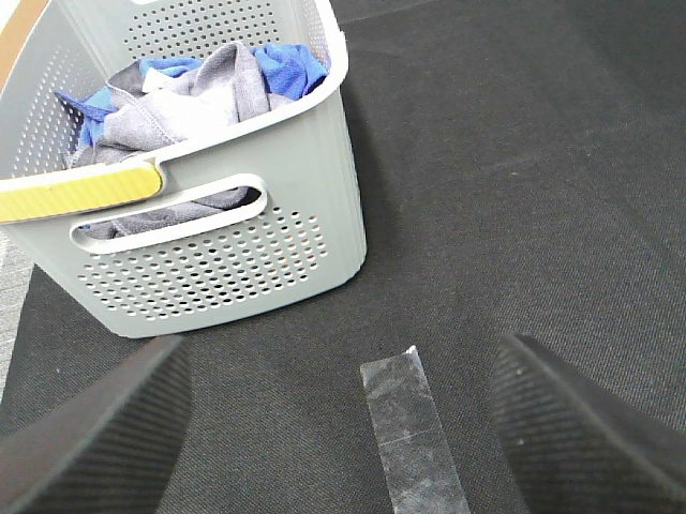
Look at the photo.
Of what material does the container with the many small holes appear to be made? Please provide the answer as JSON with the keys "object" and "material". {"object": "container with small holes", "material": "plastic"}
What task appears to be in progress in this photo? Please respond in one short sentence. The gripper appears to be handling laundry or cloths at a work surface.
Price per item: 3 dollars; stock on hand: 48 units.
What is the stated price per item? 3 dollars
Please tell me the depth of the point at [296, 384] as seen from the camera. (Unit: inches) Roughly is fine. Don't use digits. Sixteen inches.
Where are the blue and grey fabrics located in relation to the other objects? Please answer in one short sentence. The blue and grey fabrics are inside the basket.
Compare the basket seen at [269, 246] with the towel seen at [205, 102]: which one is closer to the camera? The basket.
